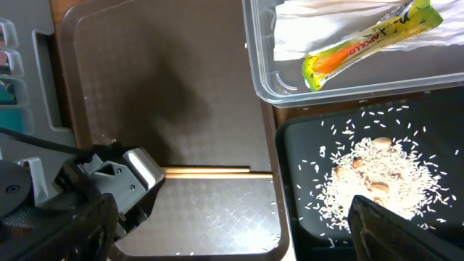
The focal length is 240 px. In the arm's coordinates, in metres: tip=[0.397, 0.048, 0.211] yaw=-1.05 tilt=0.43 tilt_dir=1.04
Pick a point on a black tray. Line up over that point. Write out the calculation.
Black tray: at (436, 112)
Where the gripper would land: (268, 148)
Error right in the image ~ 0.183 m
Error up in the image ~ 0.045 m
Image right, in the arm's axes = (cos(yaw), sin(yaw)) = (cos(-1.05), sin(-1.05)) = (0.498, -0.867)
Image up, in the arm's axes = (-sin(yaw), cos(yaw)) = (0.867, 0.498)
Move = error right * image right + error up * image up = 0.183 * (0.498, -0.867) + 0.045 * (0.867, 0.498) = (0.130, -0.136) m
New position = tip + move = (0.397, 0.048) + (0.130, -0.136) = (0.527, -0.088) m
Length of the move = sqrt(0.130**2 + (-0.136)**2) = 0.188 m
Lined up before the move (within 0.02 m)? 0.188 >= 0.02, so no
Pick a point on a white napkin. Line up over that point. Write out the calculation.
White napkin: at (315, 22)
Where the gripper would land: (268, 148)
Error right in the image ~ 0.053 m
Error up in the image ~ 0.144 m
Image right, in the arm's axes = (cos(yaw), sin(yaw)) = (cos(-1.05), sin(-1.05)) = (0.498, -0.867)
Image up, in the arm's axes = (-sin(yaw), cos(yaw)) = (0.867, 0.498)
Move = error right * image right + error up * image up = 0.053 * (0.498, -0.867) + 0.144 * (0.867, 0.498) = (0.151, 0.026) m
New position = tip + move = (0.397, 0.048) + (0.151, 0.026) = (0.548, 0.074) m
Length of the move = sqrt(0.151**2 + 0.026**2) = 0.153 m
Lined up before the move (within 0.02 m)? 0.153 >= 0.02, so no
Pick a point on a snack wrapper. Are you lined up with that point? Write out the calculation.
Snack wrapper: at (417, 18)
Where the gripper would land: (268, 148)
Error right in the image ~ 0.145 m
Error up in the image ~ 0.135 m
Image right, in the arm's axes = (cos(yaw), sin(yaw)) = (cos(-1.05), sin(-1.05)) = (0.498, -0.867)
Image up, in the arm's axes = (-sin(yaw), cos(yaw)) = (0.867, 0.498)
Move = error right * image right + error up * image up = 0.145 * (0.498, -0.867) + 0.135 * (0.867, 0.498) = (0.189, -0.058) m
New position = tip + move = (0.397, 0.048) + (0.189, -0.058) = (0.586, -0.010) m
Length of the move = sqrt(0.189**2 + (-0.058)**2) = 0.198 m
Lined up (within 0.02 m)? 0.198 >= 0.02, so no
